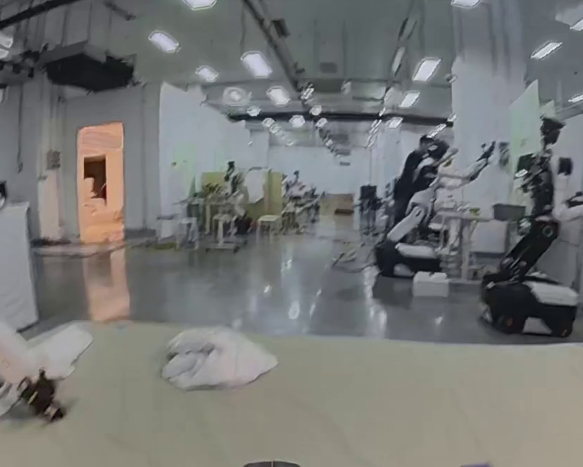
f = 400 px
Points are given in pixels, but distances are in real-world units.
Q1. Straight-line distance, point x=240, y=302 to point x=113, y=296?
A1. About 4.0 ft.

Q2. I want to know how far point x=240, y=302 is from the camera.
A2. About 10.9 ft.

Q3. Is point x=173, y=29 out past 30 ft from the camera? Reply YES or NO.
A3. NO.

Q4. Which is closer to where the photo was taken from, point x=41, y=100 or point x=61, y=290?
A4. Point x=61, y=290.

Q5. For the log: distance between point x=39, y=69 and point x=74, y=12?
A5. About 3.8 ft.

